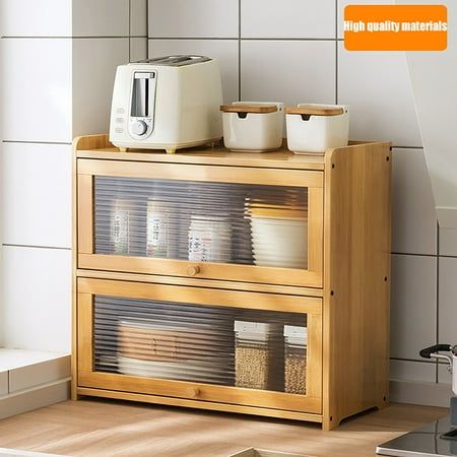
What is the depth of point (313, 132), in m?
4.234
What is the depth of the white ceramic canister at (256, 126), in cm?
436.9
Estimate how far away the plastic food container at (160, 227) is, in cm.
432.6
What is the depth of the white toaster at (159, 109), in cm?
432.6
